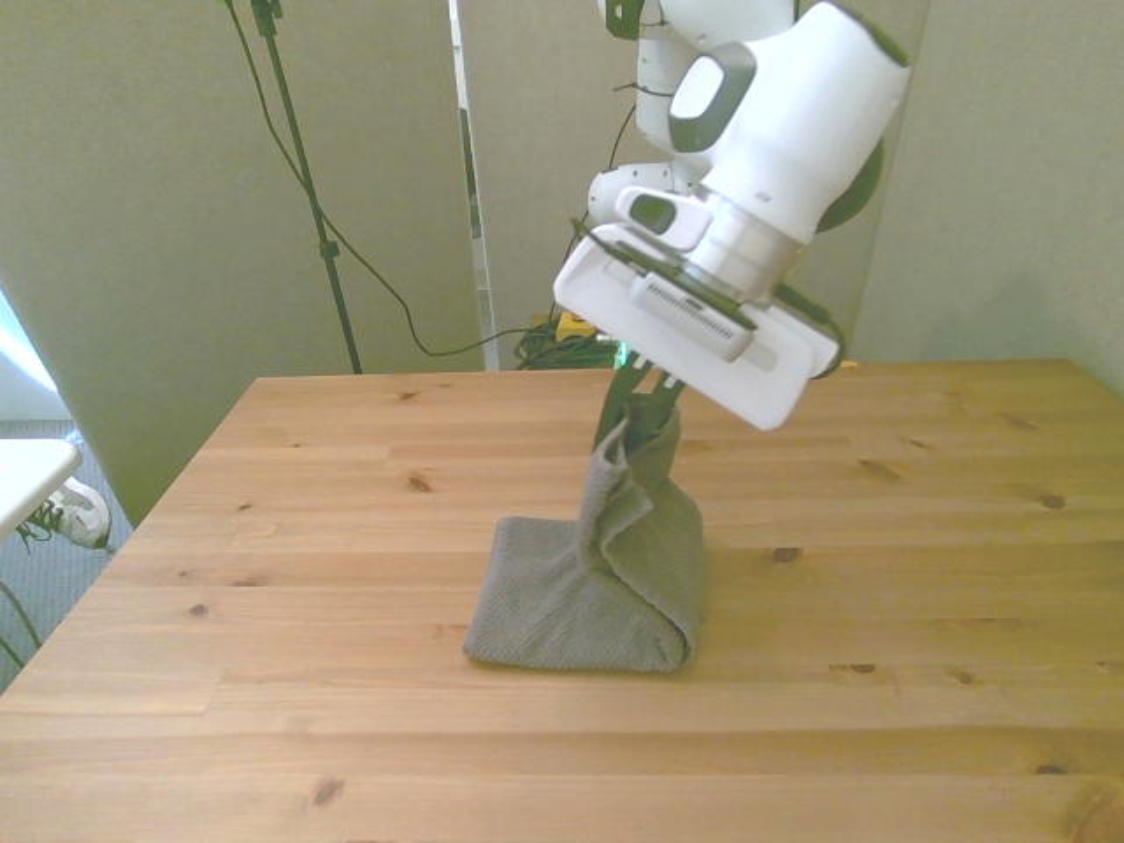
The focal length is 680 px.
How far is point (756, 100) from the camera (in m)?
0.437
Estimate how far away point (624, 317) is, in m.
0.507
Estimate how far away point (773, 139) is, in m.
0.424
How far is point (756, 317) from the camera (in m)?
0.480
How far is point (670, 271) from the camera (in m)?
0.487
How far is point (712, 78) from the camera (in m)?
0.471
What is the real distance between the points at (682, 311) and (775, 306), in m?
0.066
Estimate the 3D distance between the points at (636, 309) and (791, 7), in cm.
34.3
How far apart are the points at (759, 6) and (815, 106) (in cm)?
27.1
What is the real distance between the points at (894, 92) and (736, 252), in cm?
12.8
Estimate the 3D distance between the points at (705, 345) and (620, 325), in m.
0.064
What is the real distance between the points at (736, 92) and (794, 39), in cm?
4.5
